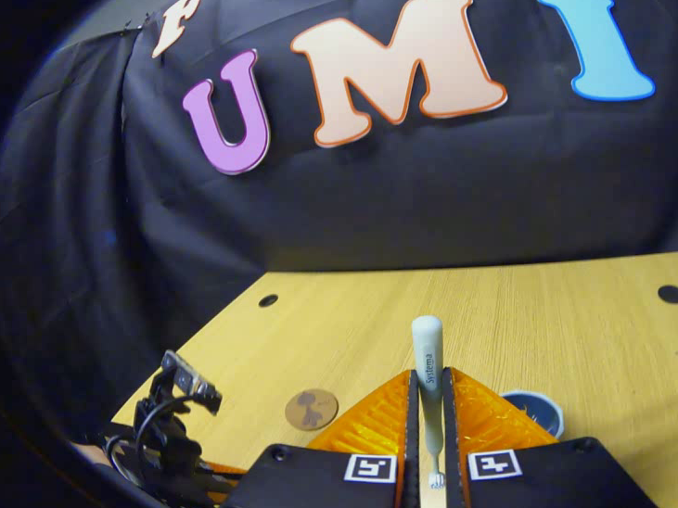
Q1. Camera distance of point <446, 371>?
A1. 12.1 cm.

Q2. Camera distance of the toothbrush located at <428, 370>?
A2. 11.6 cm.

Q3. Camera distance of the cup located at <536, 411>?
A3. 18.6 cm.

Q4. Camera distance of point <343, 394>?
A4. 39.9 cm.

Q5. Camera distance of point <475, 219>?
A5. 52.5 cm.

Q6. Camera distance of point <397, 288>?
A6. 62.0 cm.

